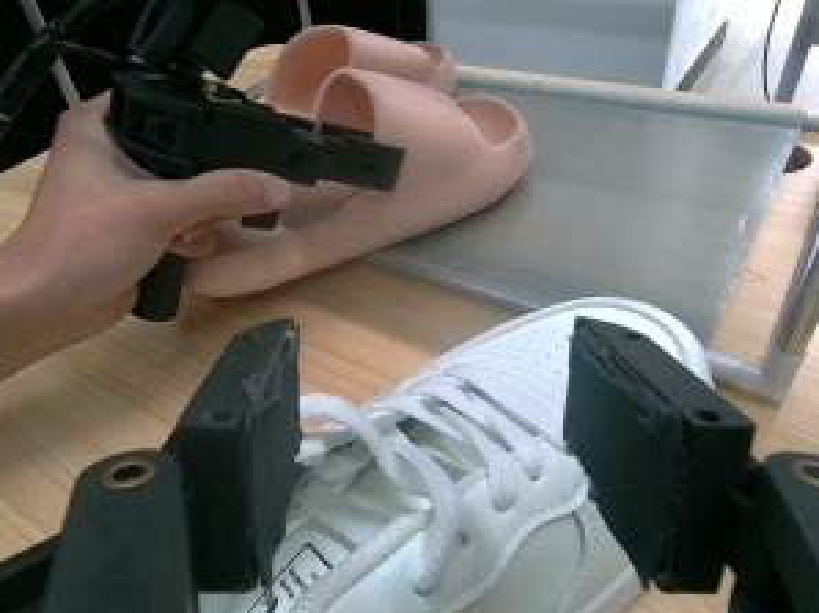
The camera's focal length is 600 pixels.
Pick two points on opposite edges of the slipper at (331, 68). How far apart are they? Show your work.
Real size ≈ 13.9 cm
Opposite edges: (269, 79), (440, 49)
Apparent size = sqrt((440 - 269)^2 + (79 - 49)^2) = 174 px
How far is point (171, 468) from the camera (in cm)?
6.9
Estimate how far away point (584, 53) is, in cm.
167.2
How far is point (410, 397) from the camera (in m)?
0.173
